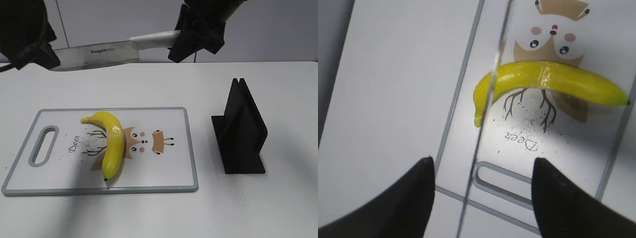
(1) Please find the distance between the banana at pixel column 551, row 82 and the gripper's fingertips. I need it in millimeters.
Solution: 202 millimetres.
